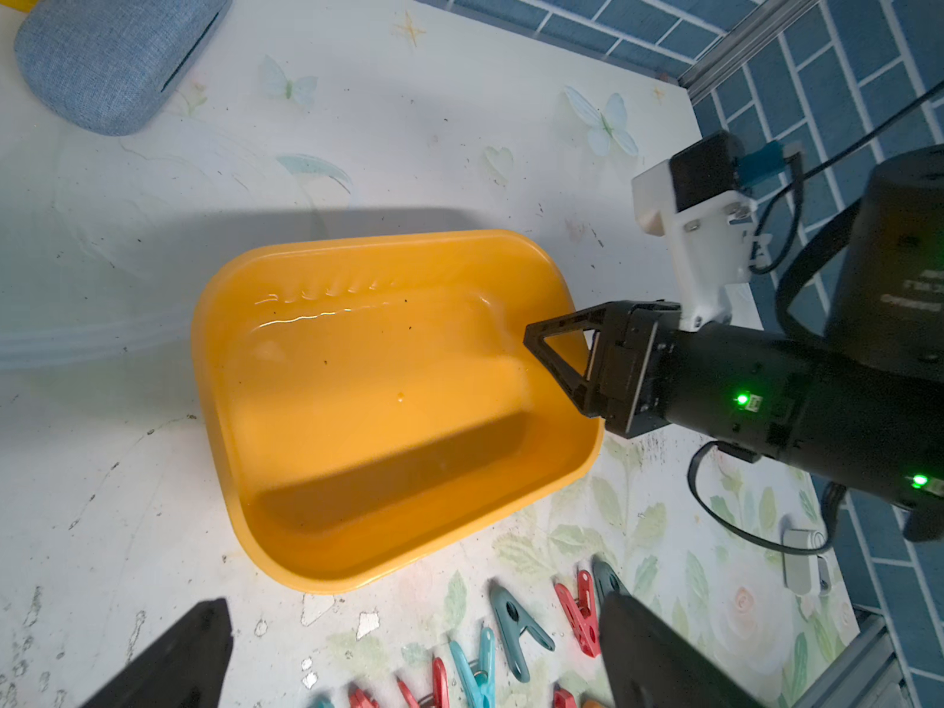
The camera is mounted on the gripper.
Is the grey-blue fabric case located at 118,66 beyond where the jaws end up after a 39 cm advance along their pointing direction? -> no
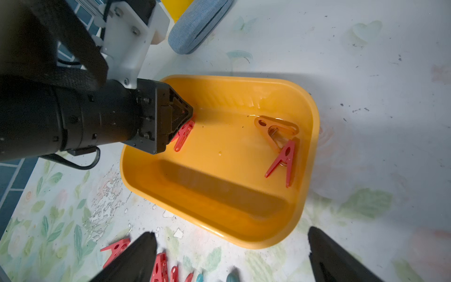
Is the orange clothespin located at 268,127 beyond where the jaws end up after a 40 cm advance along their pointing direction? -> no
